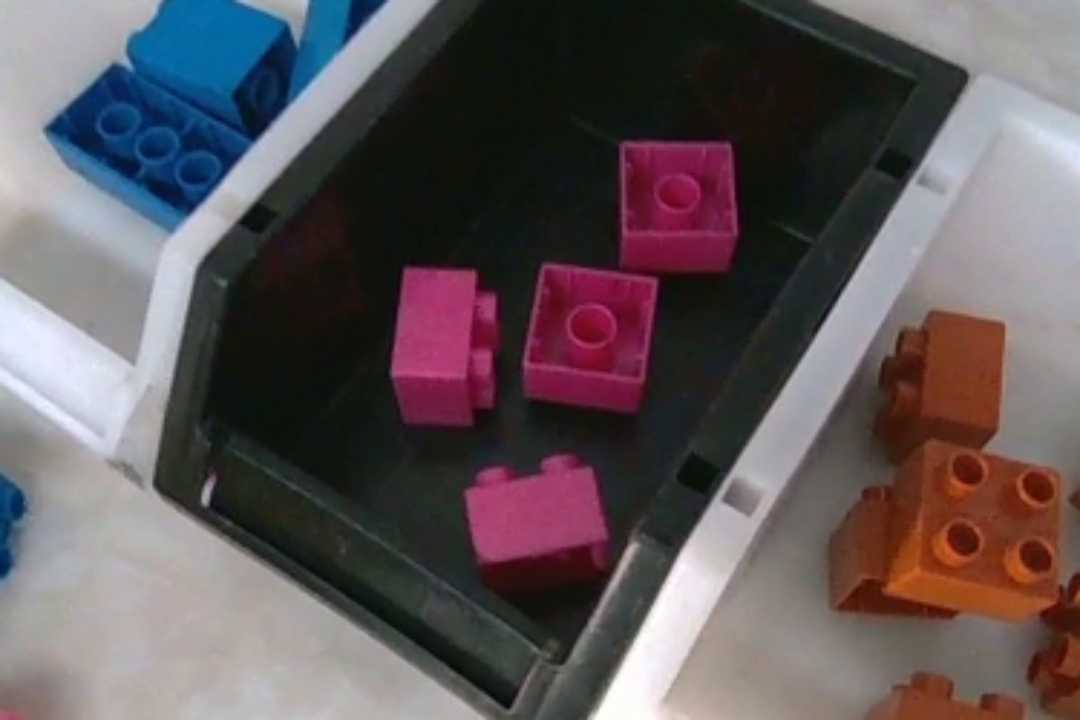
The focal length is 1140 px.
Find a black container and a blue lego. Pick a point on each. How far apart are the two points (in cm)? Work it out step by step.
Black container: at (588, 36), depth ≈ 31.5 cm
Blue lego: at (128, 136), depth ≈ 33.2 cm
Difference across the image ≈ 13.7 cm
Depth difference = 33.2 − 31.5 = 1.7 cm
Straight-line distance = √(difference across the image² + depth difference²) = √(13.7² + 1.7²) = 13.8 cm
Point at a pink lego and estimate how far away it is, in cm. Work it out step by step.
Location: (588, 324)
Edges: (580, 403), (598, 272)
Size in the image = √((598 − 580)² + (403 − 272)²) = 132 px
Actual size ≈ 3.6 cm
Depth = focal length × actual size / size in the image = 1140 × 3.6 / 132 = 31.1 cm
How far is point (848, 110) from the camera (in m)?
0.28
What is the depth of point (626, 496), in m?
0.30
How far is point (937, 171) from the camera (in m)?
0.25
